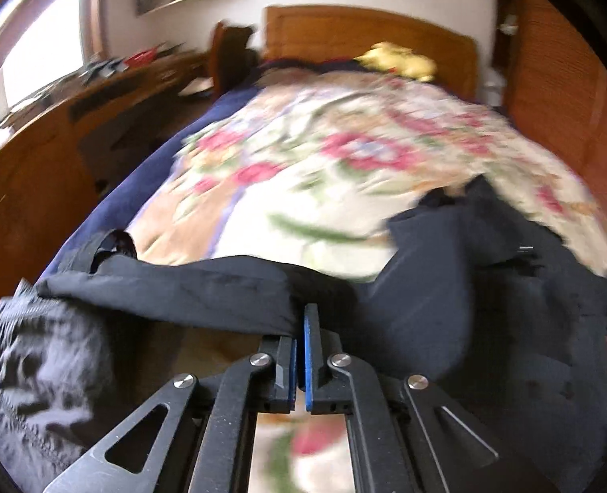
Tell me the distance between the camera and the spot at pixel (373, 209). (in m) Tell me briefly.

Maybe 0.297 m.

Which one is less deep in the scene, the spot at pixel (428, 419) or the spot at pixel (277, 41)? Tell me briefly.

The spot at pixel (428, 419) is closest.

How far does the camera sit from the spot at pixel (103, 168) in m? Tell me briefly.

About 0.723 m.

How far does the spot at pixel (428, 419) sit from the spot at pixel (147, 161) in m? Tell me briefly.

Close to 0.533 m.

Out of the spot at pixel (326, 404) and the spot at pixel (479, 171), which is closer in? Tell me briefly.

I'd say the spot at pixel (326, 404).

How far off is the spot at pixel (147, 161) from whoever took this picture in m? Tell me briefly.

0.397 m, roughly.

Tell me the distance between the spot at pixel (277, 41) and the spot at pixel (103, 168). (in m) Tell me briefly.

Best guess: 1.172 m.

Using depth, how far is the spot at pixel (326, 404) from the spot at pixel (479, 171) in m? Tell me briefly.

~0.549 m

